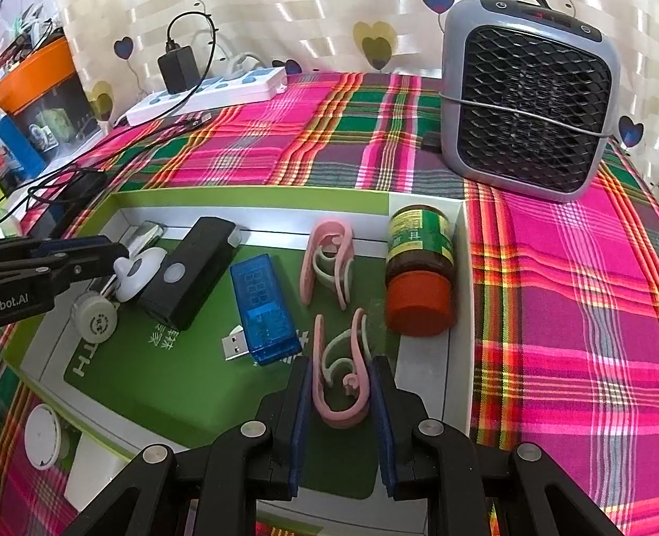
- Hey, which is nearer the camera, the shallow green-and-white tray seen at (255, 194) or the red lid seen at (420, 303)?
- The red lid.
- Find the real distance, not the image one, between the grey fan heater seen at (529, 99) and the shallow green-and-white tray seen at (255, 194).
- 0.169 m.
- Between the point at (335, 400) and the point at (260, 56), what's closest to the camera?
- The point at (335, 400).
